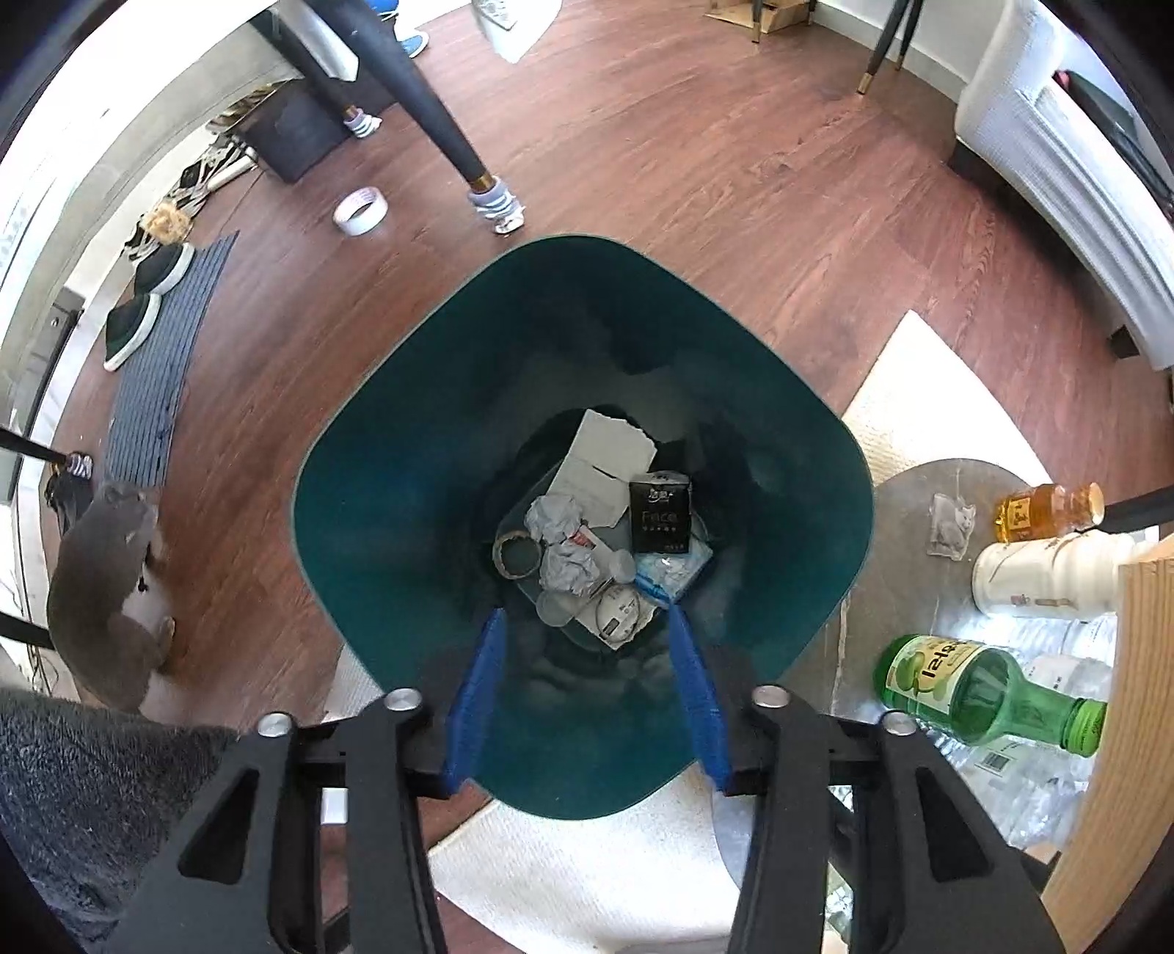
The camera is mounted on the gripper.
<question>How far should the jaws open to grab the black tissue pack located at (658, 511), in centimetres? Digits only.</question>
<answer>5.4</answer>
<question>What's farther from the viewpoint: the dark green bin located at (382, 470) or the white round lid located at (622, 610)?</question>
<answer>white round lid</answer>
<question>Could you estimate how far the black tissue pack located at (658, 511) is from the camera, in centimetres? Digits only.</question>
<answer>38.9</answer>
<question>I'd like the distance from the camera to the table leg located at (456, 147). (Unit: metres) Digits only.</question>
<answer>0.377</answer>
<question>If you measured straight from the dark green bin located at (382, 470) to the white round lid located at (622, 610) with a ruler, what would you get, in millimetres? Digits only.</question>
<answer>269</answer>
